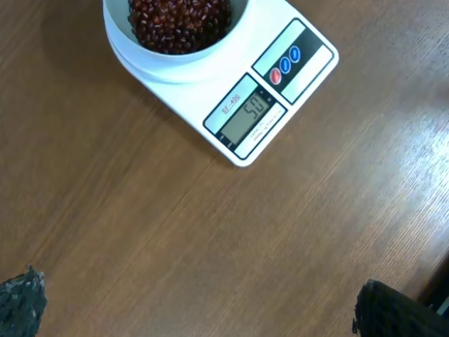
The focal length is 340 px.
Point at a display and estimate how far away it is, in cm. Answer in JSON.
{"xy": [252, 110], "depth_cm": 32.9}
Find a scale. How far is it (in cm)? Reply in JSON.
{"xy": [236, 92], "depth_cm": 32.7}
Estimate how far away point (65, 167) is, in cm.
34.7
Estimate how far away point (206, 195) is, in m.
0.344
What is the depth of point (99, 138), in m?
0.348
